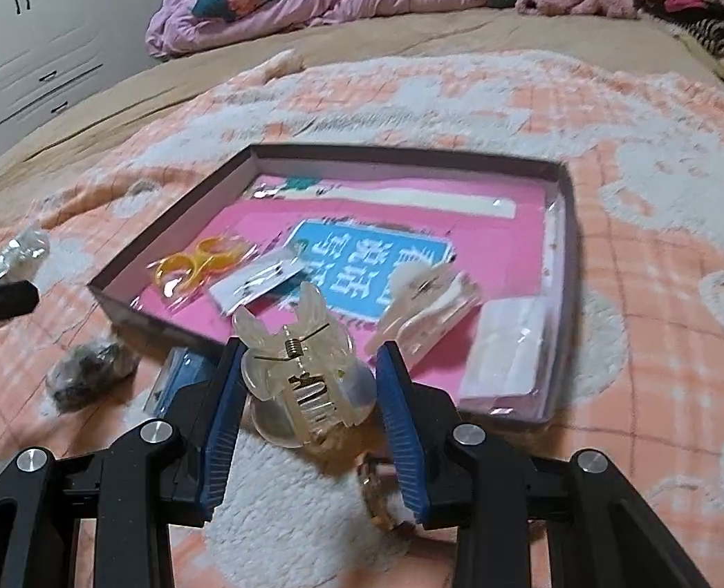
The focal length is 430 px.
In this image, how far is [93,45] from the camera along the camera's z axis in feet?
5.971

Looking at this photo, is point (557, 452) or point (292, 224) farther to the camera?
point (292, 224)

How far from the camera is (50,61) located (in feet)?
5.256

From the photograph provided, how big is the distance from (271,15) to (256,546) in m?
1.611

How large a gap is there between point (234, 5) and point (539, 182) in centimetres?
146.3

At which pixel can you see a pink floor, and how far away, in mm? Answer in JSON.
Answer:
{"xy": [496, 236], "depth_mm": 300}

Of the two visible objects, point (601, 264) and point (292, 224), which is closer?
point (601, 264)

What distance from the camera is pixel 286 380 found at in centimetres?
12.3

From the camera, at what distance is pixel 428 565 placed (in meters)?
0.158

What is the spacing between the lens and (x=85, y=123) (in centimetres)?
88.6

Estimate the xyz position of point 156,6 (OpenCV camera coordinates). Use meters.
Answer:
(-1.344, -1.919, 2.117)

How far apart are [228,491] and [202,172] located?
0.347m

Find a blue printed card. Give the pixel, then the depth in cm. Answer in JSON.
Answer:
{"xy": [372, 271], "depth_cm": 28.8}

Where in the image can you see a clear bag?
(196, 267)

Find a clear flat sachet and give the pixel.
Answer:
(514, 350)

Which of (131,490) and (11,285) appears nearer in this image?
(131,490)

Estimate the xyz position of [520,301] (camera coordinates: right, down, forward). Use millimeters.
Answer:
(91, 6, 232)

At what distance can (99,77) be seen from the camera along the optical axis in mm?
1942

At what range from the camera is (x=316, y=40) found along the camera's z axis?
3.537 feet

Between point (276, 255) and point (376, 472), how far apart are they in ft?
0.591

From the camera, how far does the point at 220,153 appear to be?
48.6 cm
